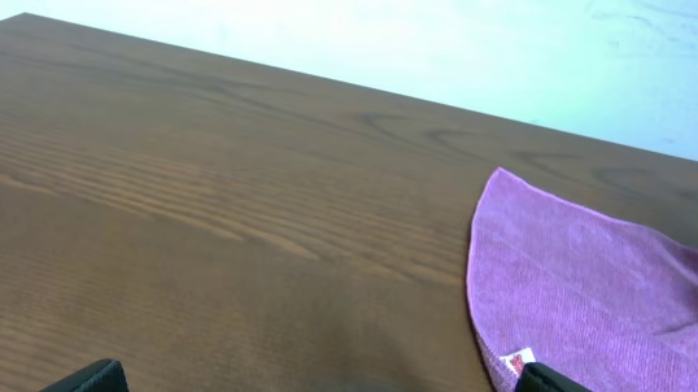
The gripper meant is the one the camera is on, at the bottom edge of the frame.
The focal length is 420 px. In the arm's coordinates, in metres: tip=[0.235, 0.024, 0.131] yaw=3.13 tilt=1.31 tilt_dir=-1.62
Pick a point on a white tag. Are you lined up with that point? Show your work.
White tag: pixel (514, 357)
Spot straight below the gripper: below the image
Gap right in the image: about 0.155 m
Gap up in the image: about 0.107 m
Image right, in the arm's axes = (cos(yaw), sin(yaw)) = (cos(3.13), sin(3.13)) = (-1.000, 0.012)
Image up, in the arm's axes = (-sin(yaw), cos(yaw)) = (-0.012, -1.000)
Move = gap right * image right + gap up * image up = 0.155 * (-1.000, 0.012) + 0.107 * (-0.012, -1.000) = (-0.156, -0.105) m
Goal = tip + move = (0.235, 0.024) + (-0.156, -0.105) = (0.079, -0.081) m
Distance to move = sqrt((-0.156)^2 + (-0.105)^2) = 0.188 m
Lined up (within 0.02 m)? 0.188 >= 0.02, so no
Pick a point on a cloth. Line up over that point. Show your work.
Cloth: pixel (592, 292)
Spot straight below the gripper: below the image
Gap right in the image: about 0.250 m
Gap up in the image: about 0.178 m
Image right, in the arm's axes = (cos(yaw), sin(yaw)) = (cos(3.13), sin(3.13)) = (-1.000, 0.012)
Image up, in the arm's axes = (-sin(yaw), cos(yaw)) = (-0.012, -1.000)
Move = gap right * image right + gap up * image up = 0.250 * (-1.000, 0.012) + 0.178 * (-0.012, -1.000) = (-0.252, -0.175) m
Goal = tip + move = (0.235, 0.024) + (-0.252, -0.175) = (-0.017, -0.151) m
Distance to move = sqrt((-0.252)^2 + (-0.175)^2) = 0.307 m
Lined up before the move (within 0.02 m)? 0.307 >= 0.02, so no
